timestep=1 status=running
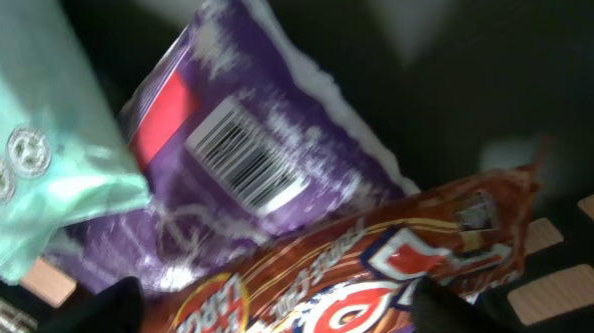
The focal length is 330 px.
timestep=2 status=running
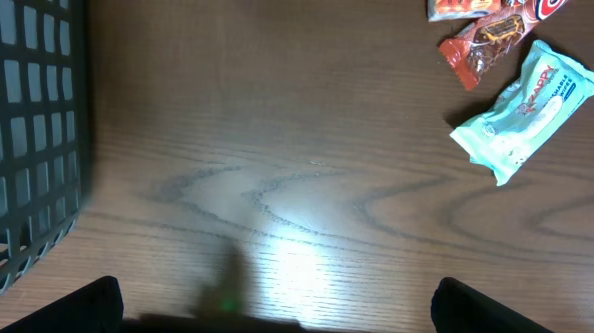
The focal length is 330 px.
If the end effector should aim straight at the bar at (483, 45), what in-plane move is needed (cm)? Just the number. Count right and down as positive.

(+18.9, -5.4)

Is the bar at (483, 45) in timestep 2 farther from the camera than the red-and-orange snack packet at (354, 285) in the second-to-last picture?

Yes

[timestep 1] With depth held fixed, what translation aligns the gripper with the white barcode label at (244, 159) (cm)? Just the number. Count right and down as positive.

(-0.9, -3.5)

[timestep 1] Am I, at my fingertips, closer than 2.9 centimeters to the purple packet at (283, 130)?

No

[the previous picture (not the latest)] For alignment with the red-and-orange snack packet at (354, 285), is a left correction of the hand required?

No

